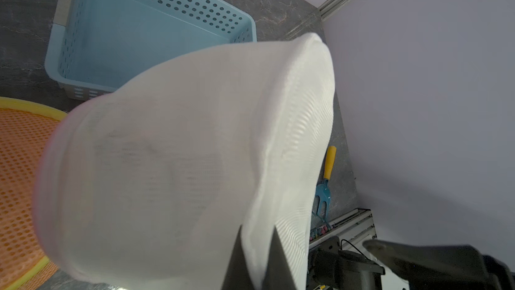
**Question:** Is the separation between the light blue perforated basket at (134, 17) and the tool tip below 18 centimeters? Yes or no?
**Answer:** No

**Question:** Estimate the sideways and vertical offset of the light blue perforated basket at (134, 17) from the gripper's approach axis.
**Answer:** 21.0 centimeters left, then 6.7 centimeters up

